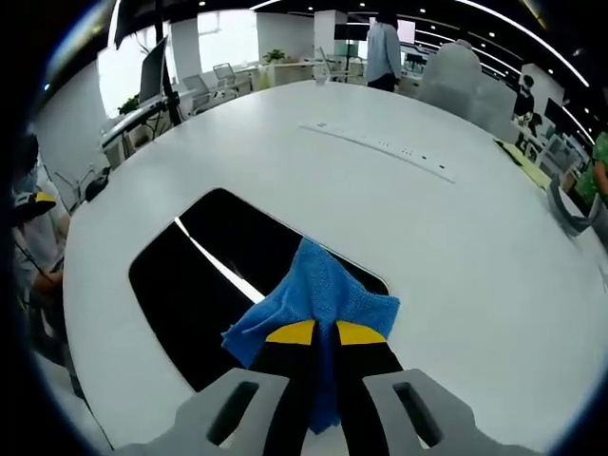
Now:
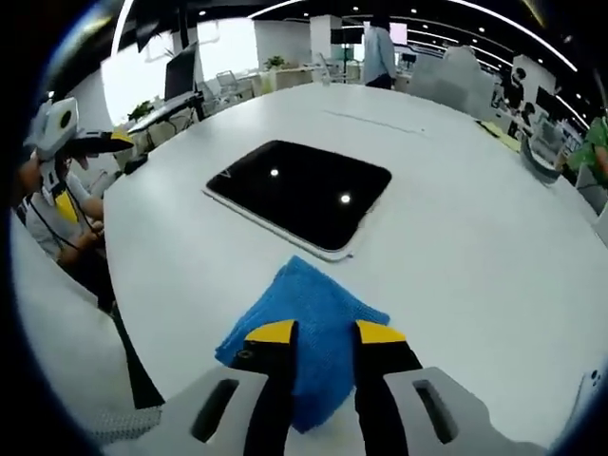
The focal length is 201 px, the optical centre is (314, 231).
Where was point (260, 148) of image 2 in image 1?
[200, 200]
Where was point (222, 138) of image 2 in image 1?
[173, 166]
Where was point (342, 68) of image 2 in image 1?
[344, 65]
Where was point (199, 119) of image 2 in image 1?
[174, 124]
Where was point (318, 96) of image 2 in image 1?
[307, 99]
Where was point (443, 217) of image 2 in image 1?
[451, 365]
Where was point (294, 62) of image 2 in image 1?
[295, 56]
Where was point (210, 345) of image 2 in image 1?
out of view
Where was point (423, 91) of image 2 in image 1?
[434, 98]
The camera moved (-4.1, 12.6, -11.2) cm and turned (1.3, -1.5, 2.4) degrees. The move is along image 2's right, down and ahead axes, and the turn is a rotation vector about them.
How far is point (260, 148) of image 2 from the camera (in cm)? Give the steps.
Same point in image 1: (200, 200)
Lens distortion: too large to triangulate
Depth by eye ≈ 34.2 cm
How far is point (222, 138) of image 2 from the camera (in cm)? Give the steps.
Same point in image 1: (173, 166)
Lens distortion: too large to triangulate
Depth by eye ≈ 42.4 cm
